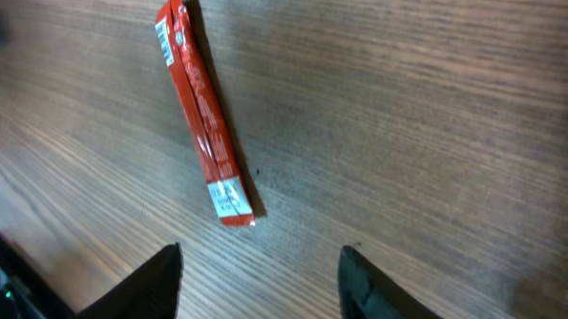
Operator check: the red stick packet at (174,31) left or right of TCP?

left

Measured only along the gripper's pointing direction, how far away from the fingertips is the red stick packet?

about 140 mm

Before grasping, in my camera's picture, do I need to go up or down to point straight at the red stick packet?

up

